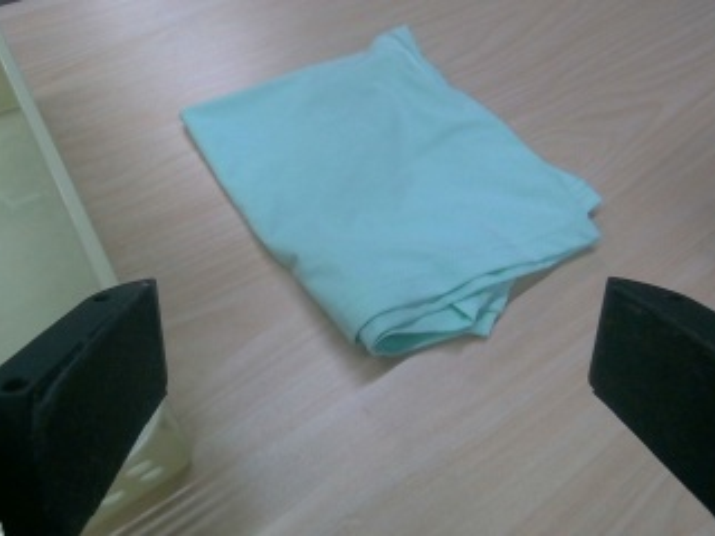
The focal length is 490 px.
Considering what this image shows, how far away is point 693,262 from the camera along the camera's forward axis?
0.906 ft

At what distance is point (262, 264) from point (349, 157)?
90 millimetres

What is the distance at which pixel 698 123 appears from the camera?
1.116 ft

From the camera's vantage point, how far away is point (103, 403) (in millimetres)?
72

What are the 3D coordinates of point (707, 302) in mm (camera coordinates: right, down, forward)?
(182, 18, 262)

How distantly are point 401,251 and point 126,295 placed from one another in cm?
16.9

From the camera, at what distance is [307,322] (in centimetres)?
23.8

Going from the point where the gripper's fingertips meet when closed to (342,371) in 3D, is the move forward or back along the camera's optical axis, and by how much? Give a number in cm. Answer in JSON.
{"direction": "forward", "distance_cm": 11.2}

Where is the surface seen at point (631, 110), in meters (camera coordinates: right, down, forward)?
(0.188, -0.108, 0.343)

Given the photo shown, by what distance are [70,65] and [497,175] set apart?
11.88 inches

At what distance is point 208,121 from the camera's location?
299 mm

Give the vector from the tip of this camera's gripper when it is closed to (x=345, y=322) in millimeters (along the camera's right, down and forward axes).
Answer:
(-9, 17, 104)

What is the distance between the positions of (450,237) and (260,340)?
0.357 feet

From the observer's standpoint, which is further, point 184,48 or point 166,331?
point 184,48

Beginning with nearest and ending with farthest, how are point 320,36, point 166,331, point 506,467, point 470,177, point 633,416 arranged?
point 633,416 → point 506,467 → point 166,331 → point 470,177 → point 320,36

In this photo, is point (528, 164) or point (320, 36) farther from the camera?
point (320, 36)

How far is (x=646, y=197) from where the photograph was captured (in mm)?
300

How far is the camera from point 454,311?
0.233 meters

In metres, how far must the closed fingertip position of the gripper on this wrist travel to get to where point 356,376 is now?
0.119

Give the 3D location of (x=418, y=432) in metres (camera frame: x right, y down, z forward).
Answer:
(0.026, 0.072, 0.214)

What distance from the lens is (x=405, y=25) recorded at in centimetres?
35.2

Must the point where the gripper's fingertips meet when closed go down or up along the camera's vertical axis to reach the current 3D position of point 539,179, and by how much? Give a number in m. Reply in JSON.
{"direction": "up", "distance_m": 0.058}

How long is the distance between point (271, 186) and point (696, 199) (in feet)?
0.834

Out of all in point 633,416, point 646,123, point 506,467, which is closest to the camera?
point 633,416

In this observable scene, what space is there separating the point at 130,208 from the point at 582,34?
0.363 metres

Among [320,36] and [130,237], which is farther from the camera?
[320,36]

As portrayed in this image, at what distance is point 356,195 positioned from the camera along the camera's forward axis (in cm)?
27.9
